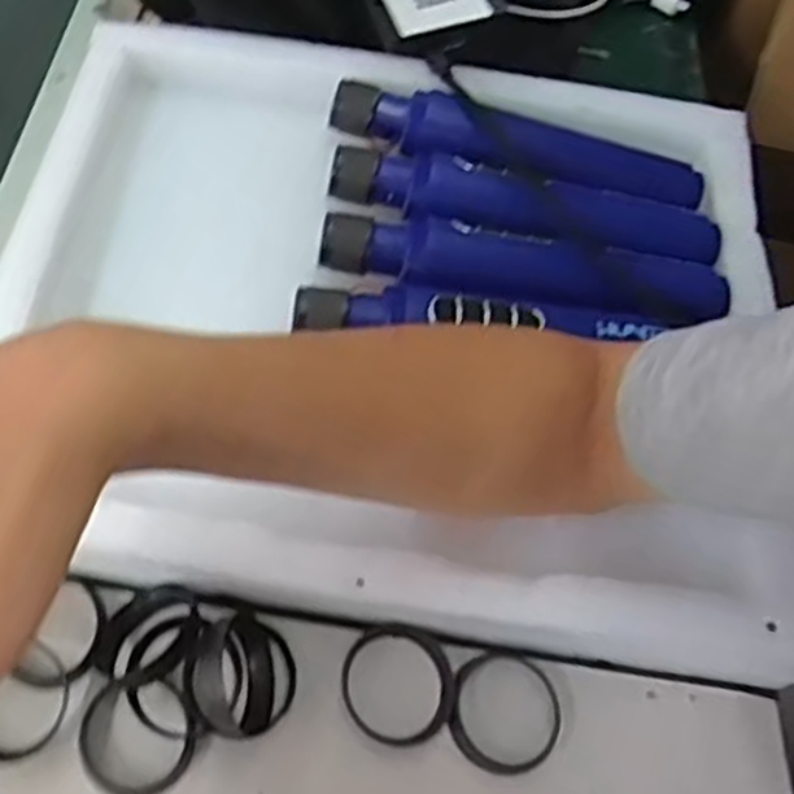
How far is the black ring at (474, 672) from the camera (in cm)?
37.6
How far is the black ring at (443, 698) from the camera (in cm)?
37.4
